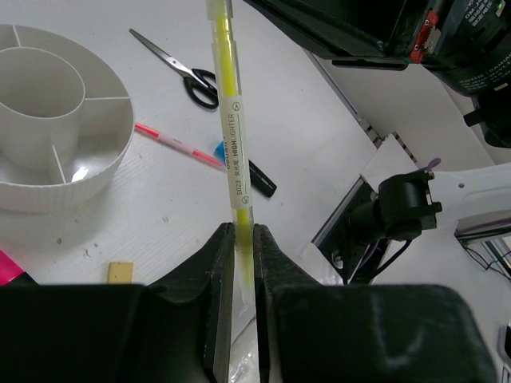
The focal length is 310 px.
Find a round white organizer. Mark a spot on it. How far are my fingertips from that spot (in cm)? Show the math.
Where the fingertips would meet: pixel (245, 230), depth ≈ 14.9 cm
Round white organizer: pixel (68, 120), depth ≈ 23.8 cm
Forward = object depth − fingertip depth = 23.8 − 14.9 = 8.9 cm
Right of the fingertips ≈ -14.0 cm
Down from the fingertips ≈ -7.5 cm
Distance = √(forward² + right² + down²) = √(8.9² + (-14.0)² + (-7.5)²) = 18.2 cm
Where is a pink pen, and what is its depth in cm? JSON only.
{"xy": [164, 139], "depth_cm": 39.6}
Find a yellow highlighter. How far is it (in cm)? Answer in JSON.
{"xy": [227, 55], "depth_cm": 12.4}
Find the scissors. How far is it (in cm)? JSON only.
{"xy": [196, 83], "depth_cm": 45.2}
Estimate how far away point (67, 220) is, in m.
0.312
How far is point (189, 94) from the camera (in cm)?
44.4
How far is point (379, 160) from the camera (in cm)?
65.9
